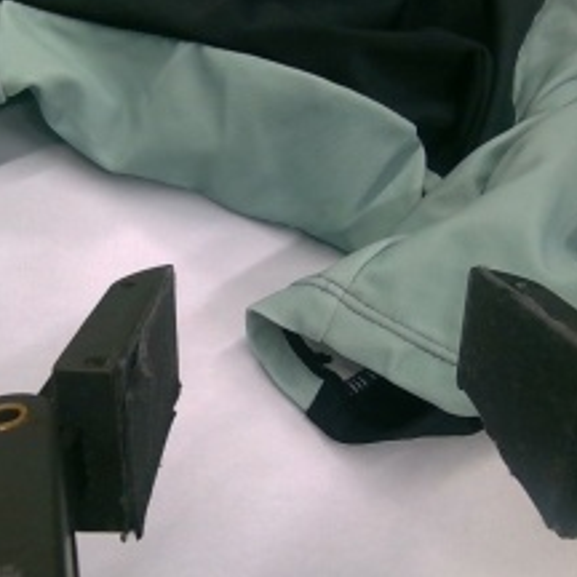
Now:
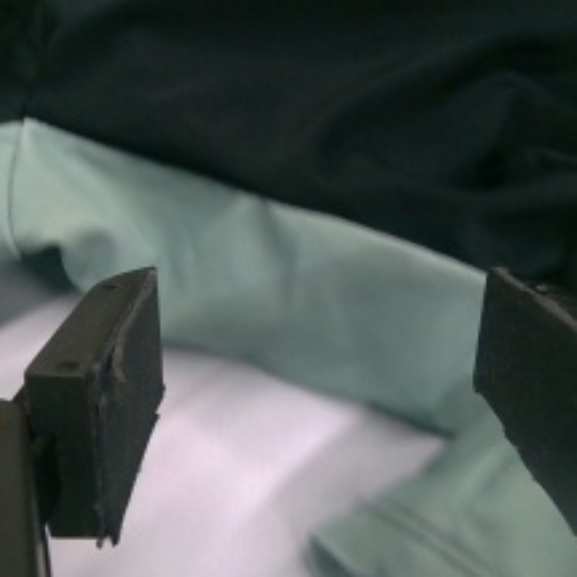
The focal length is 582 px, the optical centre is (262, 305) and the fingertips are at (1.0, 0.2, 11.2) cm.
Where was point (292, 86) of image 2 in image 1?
out of view
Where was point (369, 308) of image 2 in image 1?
[287, 132]
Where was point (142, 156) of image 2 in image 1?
[101, 24]
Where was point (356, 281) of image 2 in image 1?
[275, 108]
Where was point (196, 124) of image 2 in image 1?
out of view
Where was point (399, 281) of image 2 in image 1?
[308, 106]
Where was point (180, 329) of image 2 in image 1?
[137, 165]
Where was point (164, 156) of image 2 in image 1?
[118, 21]
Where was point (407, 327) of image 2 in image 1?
[318, 148]
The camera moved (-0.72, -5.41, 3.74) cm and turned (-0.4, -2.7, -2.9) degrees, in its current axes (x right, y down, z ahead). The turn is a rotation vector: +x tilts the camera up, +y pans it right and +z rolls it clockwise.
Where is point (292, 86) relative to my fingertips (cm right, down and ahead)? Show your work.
In image 1: out of view, so can't triangulate
Depth: about 15.3 cm
Right of the camera = (x - centre x) * depth / focal length = (292 - 262) * 15.3 / 582 = 0.8 cm
Down from the camera = (y - centre y) * depth / focal length = (86 - 305) * 15.3 / 582 = -5.8 cm
From the fingertips = (right, down, depth) - fingertips = (0.8, -5.8, 15.3) - (1.0, 0.2, 11.2) = (-0.2, -6.0, 4.1) cm
Between the fingers? no
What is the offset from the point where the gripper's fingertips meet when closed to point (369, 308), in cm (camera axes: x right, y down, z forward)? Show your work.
In image 1: (287, 132)
Lens distortion: small
With the camera's turn undone = (287, 132) rotated by (0.4, 2.7, 2.9) degrees = (324, 129)
Shift in y = 129 - 308 = -179 px
Pixels from centre = 129 - 305 = -176 px
Depth = (focal length * move down - pixels from centre * move ahead) / shift = (582 * (-5.41) - (-176) * 3.74) / (-179) = (-3148.62 - (-658.24)) / (-179) = -2490.38 / (-179) = 13.9 cm
Right of the camera = (x - centre x) * depth / focal length = (369 - 262) * 13.9 / 582 = 2.6 cm
Down from the camera = (y - centre y) * depth / focal length = (308 - 305) * 13.9 / 582 = 0.1 cm
From the fingertips = (right, down, depth) - fingertips = (2.6, 0.1, 13.9) - (1.0, 0.2, 11.2) = (1.6, -0.1, 2.7) cm
Between the fingers? no
